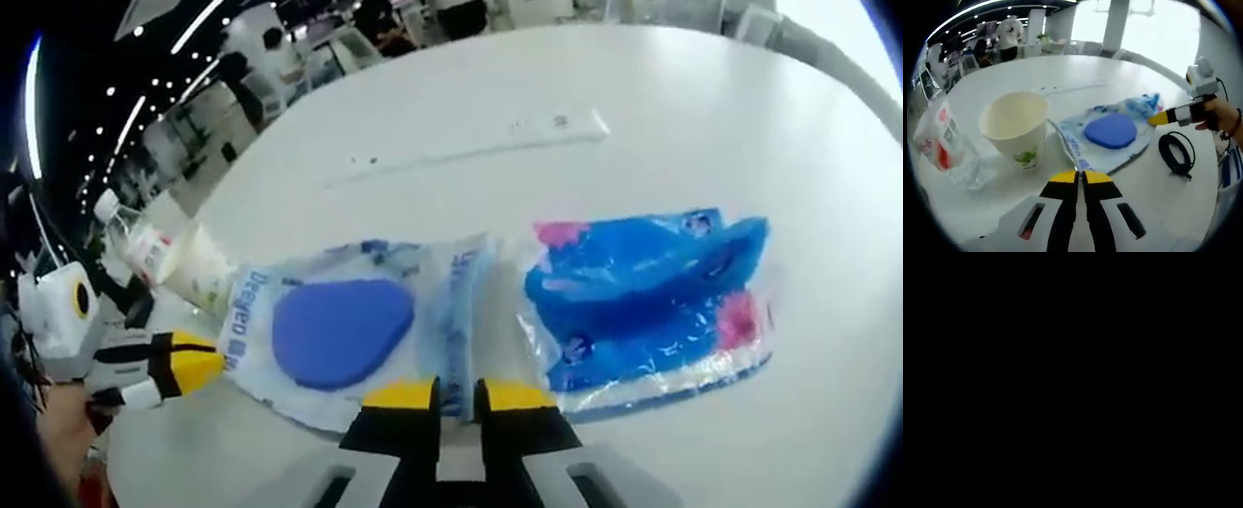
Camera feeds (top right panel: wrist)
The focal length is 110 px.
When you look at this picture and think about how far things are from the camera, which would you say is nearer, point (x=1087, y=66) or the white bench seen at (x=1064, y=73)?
the white bench seen at (x=1064, y=73)

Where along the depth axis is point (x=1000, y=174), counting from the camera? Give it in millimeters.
107 millimeters

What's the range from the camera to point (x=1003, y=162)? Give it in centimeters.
12.1 centimeters

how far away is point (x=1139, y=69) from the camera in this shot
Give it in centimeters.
95.7 centimeters

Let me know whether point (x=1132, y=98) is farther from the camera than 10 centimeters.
yep

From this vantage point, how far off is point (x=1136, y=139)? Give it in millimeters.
177 millimeters

